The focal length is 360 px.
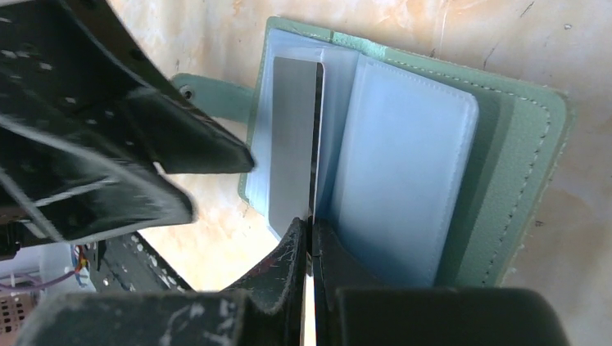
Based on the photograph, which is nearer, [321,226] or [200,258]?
[321,226]

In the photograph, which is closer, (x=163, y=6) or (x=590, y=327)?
(x=590, y=327)

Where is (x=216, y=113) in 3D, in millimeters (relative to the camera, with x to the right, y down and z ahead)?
(-51, -34, 205)

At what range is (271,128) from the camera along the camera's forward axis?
17.2 cm

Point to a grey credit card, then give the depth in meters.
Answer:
(294, 140), 0.149 meters

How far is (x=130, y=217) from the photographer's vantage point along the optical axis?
0.155m

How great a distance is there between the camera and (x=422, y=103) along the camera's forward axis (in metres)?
0.100

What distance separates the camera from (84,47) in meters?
0.176

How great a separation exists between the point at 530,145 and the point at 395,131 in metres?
0.037

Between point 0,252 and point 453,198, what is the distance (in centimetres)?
49.9

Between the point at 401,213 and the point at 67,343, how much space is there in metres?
0.092

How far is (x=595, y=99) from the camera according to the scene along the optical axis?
95 mm

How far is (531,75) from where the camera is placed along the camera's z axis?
0.347ft

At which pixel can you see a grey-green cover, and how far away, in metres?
(516, 157), 0.092 metres

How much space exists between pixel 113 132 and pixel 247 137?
0.222 ft

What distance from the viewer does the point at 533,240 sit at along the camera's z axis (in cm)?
10.8

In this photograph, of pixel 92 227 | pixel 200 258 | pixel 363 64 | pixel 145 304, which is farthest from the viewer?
pixel 200 258

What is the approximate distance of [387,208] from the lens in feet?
0.368

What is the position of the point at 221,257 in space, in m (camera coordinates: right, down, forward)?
(-0.058, 0.058, 0.246)
